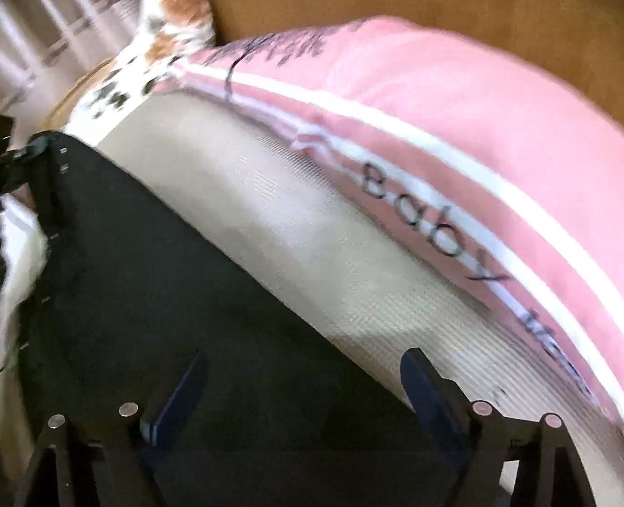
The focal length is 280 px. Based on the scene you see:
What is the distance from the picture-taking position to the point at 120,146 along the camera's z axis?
0.397 m

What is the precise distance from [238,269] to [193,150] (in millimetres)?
183

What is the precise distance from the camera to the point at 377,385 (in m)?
0.140

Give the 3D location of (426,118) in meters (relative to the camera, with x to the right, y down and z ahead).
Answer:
(0.052, -0.063, 0.111)

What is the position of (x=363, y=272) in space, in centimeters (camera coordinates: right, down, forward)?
(3.2, 1.2, 17.4)

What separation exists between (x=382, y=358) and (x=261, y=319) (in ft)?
0.253

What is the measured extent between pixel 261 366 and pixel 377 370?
0.067 m

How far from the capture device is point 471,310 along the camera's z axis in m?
0.145

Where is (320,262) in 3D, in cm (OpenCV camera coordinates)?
(0.6, 0.6, 18.4)

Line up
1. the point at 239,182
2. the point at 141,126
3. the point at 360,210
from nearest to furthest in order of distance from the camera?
the point at 360,210, the point at 239,182, the point at 141,126

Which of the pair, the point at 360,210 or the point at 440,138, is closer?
the point at 440,138

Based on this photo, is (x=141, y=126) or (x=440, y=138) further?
(x=141, y=126)

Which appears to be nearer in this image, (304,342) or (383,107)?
(383,107)

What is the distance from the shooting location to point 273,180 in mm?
228

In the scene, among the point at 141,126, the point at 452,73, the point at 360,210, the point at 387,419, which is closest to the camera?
the point at 452,73

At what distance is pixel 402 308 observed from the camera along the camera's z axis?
15.8 cm

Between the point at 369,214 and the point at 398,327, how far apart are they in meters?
0.079

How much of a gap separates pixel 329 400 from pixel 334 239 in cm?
10.3

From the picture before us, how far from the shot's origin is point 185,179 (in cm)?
26.6

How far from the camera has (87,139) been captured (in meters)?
0.498

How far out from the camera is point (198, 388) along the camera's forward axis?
0.090 m

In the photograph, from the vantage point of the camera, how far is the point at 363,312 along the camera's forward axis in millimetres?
163

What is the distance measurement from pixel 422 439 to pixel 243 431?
0.100 metres
